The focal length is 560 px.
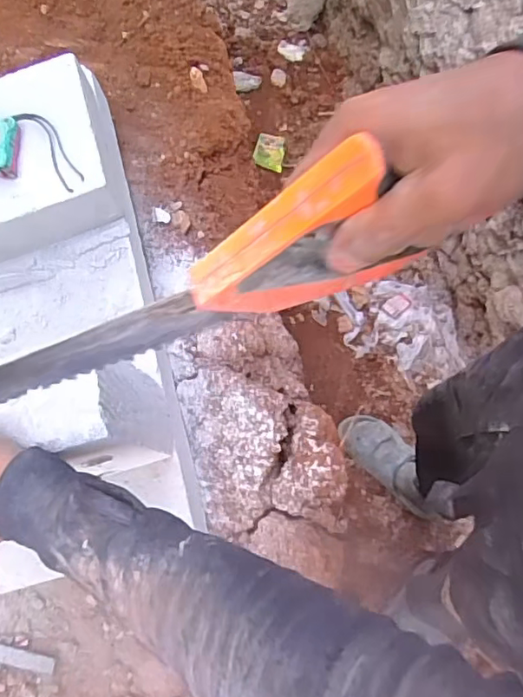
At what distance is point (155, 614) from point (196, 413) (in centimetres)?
35.3

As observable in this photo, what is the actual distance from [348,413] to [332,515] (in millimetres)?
776

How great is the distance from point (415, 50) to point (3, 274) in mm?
1049

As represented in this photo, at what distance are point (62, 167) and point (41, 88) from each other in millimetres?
113

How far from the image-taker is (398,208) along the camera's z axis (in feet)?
0.742

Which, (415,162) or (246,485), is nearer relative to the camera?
(415,162)

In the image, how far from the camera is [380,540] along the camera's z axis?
51.36 inches

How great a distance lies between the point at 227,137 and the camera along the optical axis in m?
0.830

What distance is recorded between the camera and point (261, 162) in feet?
5.050

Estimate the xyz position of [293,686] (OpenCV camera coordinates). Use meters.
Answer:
(0.011, 0.140, 0.264)

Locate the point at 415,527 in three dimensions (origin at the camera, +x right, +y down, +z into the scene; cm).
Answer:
(32.0, 36.9, 133.3)

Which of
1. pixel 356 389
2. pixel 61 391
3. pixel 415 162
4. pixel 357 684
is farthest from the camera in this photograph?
pixel 356 389

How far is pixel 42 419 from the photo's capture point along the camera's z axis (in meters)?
0.362

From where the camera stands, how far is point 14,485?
1.066 ft

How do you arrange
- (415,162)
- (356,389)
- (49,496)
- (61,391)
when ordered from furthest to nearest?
1. (356,389)
2. (61,391)
3. (49,496)
4. (415,162)

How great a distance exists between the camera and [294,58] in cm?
165.2

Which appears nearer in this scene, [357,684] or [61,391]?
[357,684]

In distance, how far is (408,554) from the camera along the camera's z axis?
4.290ft

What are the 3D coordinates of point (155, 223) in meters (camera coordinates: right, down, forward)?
(-0.146, -0.175, 0.729)

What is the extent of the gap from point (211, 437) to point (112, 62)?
0.621m

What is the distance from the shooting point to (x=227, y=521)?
2.019 ft

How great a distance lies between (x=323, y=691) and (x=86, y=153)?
0.505m

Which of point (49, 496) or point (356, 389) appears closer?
point (49, 496)
